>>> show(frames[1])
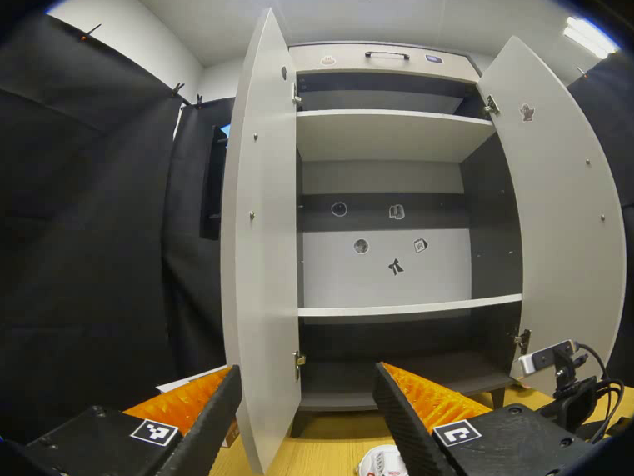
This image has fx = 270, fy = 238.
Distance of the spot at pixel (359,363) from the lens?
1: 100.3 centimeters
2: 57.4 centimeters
2
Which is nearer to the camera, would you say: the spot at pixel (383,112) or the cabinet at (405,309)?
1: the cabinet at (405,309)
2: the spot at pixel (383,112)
1
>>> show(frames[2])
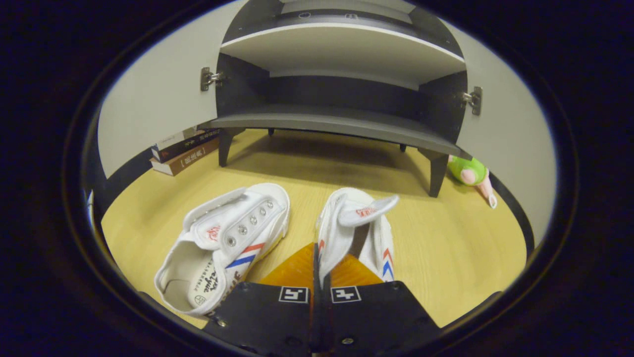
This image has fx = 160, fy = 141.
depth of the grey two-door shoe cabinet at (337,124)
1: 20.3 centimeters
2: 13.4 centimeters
1
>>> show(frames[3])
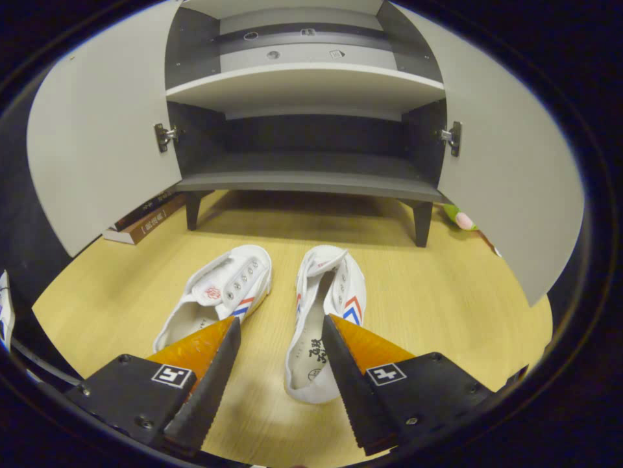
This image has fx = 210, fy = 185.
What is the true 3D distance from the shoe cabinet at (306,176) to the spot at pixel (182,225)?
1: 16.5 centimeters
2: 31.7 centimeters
2
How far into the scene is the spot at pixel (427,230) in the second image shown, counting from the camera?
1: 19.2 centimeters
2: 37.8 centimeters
1
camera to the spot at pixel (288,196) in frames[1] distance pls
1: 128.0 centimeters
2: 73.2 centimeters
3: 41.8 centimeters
3
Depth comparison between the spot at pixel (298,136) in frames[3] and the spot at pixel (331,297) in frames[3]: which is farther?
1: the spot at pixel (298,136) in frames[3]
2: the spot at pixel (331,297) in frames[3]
1
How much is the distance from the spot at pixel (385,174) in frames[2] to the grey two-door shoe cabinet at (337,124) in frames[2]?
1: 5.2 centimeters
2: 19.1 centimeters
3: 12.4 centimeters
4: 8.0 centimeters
2
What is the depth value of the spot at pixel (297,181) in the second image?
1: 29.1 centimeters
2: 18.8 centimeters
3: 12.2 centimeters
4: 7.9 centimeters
1
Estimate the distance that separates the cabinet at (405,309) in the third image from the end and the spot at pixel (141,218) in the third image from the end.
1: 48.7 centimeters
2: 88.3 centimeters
2
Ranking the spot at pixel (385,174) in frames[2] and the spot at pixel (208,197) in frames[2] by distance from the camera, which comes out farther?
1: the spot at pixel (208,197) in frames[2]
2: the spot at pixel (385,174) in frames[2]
2
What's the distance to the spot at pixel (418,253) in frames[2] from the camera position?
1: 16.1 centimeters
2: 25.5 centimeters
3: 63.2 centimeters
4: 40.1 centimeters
1
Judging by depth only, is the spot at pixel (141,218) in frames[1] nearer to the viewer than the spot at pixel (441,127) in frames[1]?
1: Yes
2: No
2
